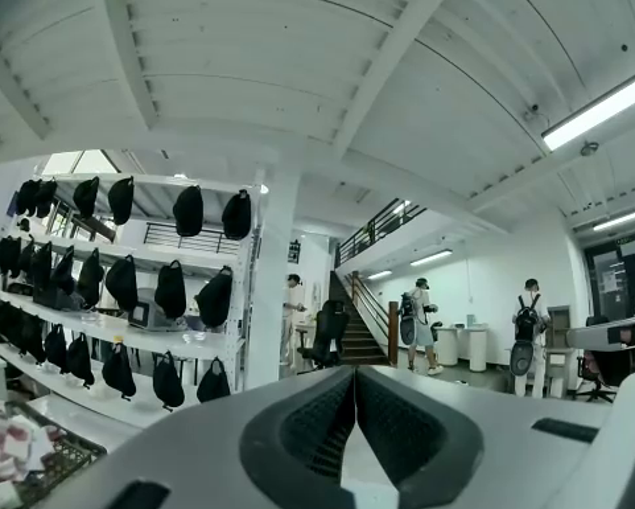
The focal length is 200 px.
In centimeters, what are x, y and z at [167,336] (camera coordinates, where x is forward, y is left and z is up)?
(93.9, 84.0, -42.4)

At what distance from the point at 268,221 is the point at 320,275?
230.4cm

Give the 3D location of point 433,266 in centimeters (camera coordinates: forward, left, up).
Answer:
(423.3, -274.0, -25.1)

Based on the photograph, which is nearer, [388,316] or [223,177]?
[388,316]

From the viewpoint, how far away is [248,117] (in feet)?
5.464

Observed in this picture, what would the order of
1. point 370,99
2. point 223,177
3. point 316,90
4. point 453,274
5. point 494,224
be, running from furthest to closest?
point 223,177 → point 453,274 → point 494,224 → point 316,90 → point 370,99

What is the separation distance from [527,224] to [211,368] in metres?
4.254

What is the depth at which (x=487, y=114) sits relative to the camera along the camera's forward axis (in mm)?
1146

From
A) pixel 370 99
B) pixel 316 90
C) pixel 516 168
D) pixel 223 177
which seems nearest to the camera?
pixel 370 99

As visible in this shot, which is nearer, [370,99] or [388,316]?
[370,99]

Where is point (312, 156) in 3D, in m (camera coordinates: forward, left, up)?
(1.844, 0.067, 0.935)

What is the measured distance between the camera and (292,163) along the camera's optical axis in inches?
68.88

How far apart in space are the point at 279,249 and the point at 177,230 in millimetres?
721

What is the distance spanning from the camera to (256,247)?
1.566 m

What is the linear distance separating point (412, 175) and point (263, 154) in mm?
1624

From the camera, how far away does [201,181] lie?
1.018 m

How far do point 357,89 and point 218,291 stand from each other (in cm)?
168.2

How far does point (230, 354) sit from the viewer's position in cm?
83.8

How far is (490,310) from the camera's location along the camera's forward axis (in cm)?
263.2

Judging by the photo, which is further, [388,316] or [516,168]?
[388,316]

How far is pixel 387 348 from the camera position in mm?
3758

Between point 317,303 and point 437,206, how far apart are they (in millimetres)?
2550

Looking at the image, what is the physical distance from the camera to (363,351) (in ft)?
12.004
